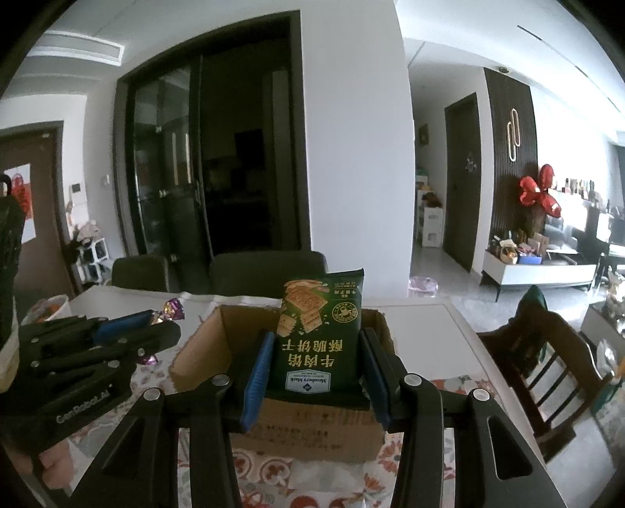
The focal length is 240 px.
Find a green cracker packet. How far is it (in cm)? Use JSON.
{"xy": [315, 353], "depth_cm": 10.6}
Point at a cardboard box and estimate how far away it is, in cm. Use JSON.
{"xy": [298, 431], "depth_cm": 20.3}
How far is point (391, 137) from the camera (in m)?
1.13
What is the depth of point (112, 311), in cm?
58.7
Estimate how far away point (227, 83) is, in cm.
118.8
